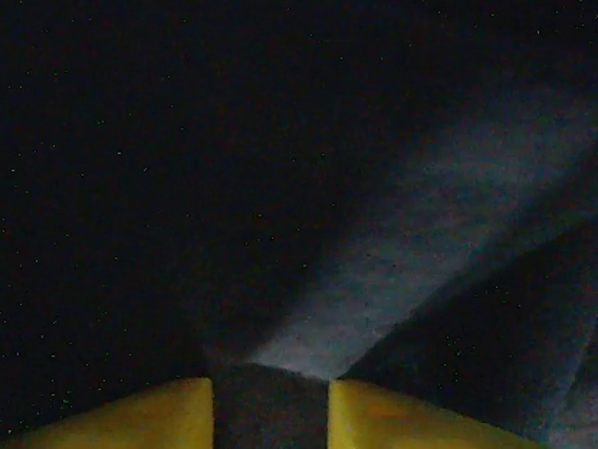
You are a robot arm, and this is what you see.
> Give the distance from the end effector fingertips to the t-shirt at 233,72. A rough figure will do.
Approx. 6 centimetres.
